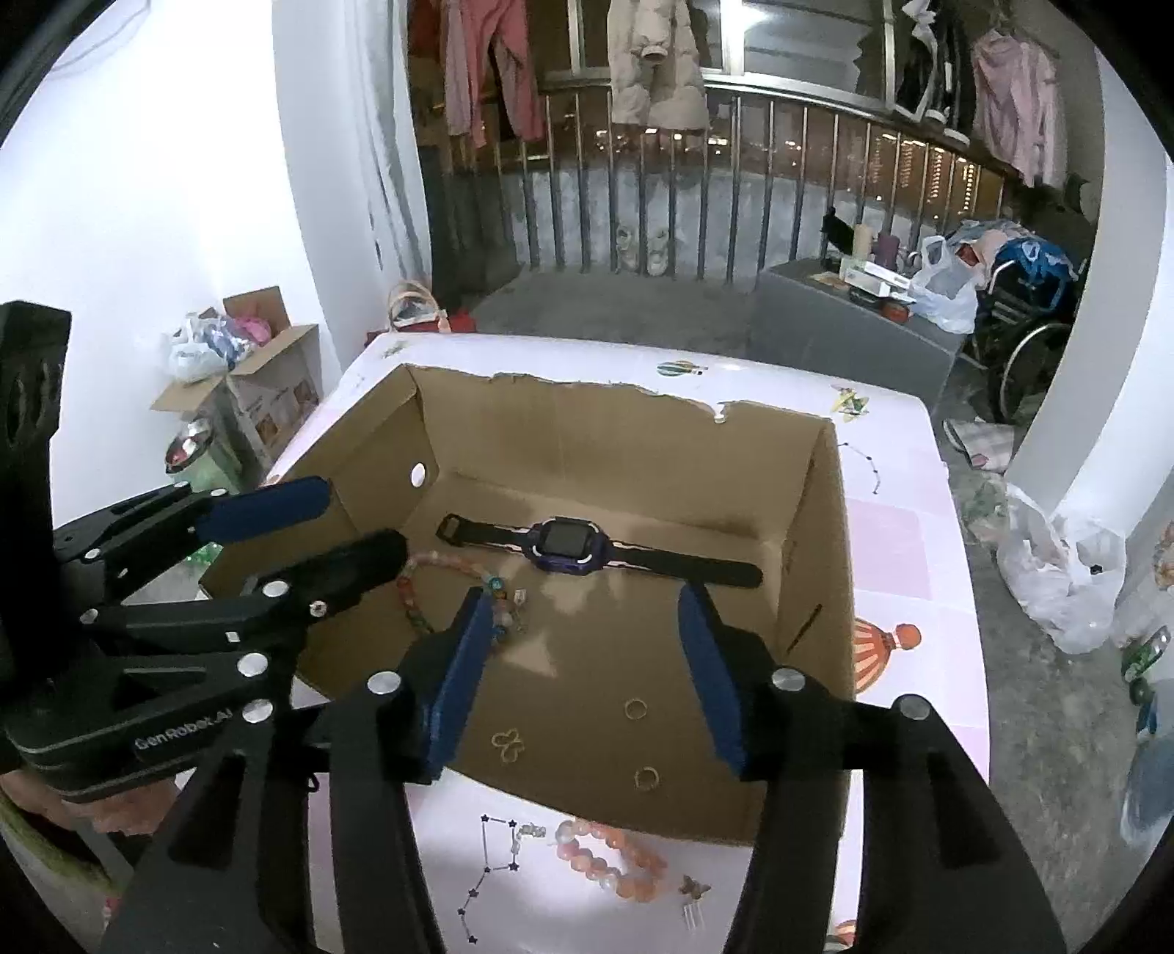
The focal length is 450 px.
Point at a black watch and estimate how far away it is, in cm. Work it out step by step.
Pixel: (560, 544)
Edge pixels: (436, 530), (757, 567)
Span in pixels = √((757 − 436)² + (567 − 530)²) = 323 px
Actual span ≈ 23.3 cm
Depth = focal length × actual span / span in pixels = 450 × 23.3 / 323 = 32.5 cm
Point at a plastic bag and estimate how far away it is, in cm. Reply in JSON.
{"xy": [943, 293], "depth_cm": 77.0}
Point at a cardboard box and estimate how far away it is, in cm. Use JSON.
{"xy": [507, 448], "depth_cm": 32.8}
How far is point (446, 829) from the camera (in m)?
0.18
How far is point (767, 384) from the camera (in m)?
0.45
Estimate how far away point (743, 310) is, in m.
1.75
